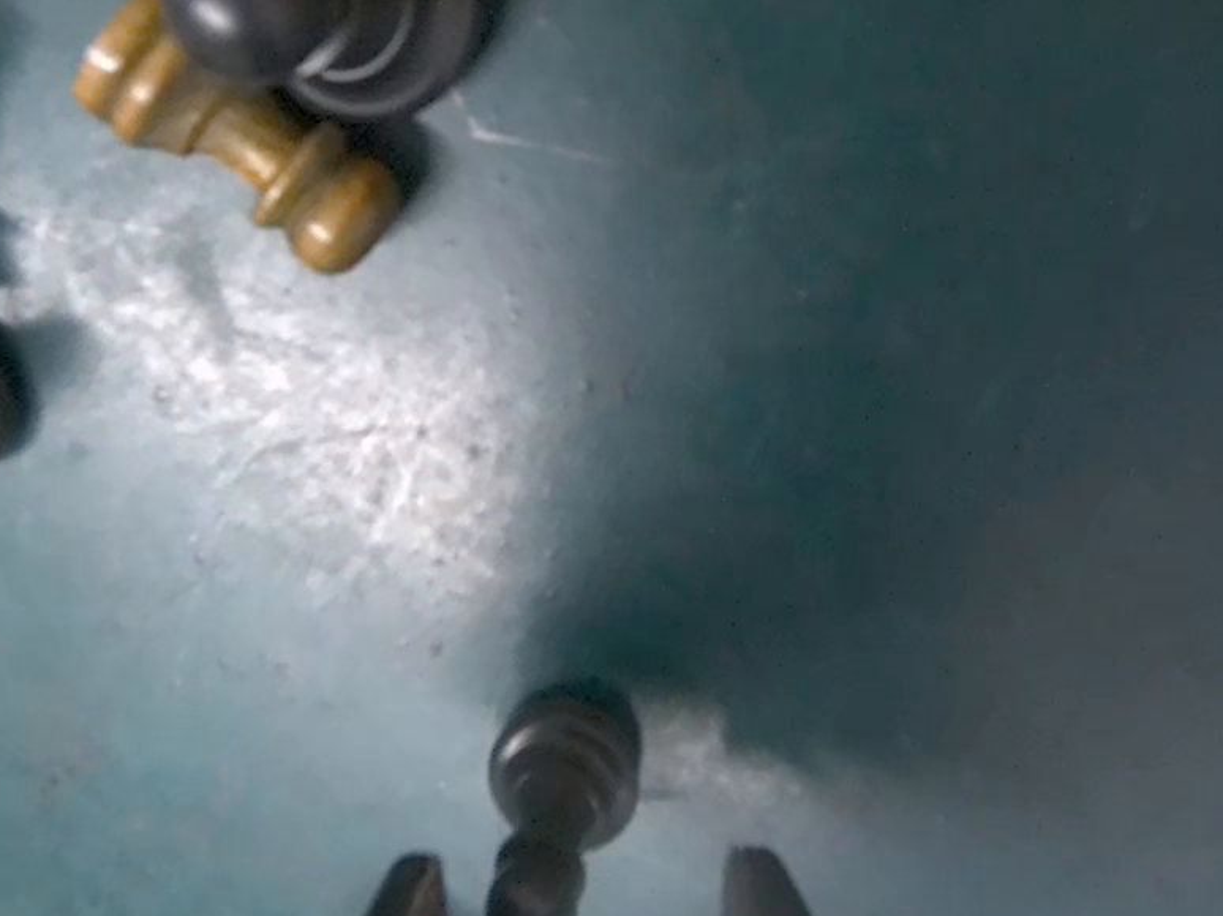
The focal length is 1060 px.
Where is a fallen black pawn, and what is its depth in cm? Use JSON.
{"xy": [558, 799], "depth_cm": 10.8}
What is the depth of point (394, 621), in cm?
11.8
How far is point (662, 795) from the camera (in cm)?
11.8
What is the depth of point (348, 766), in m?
0.123
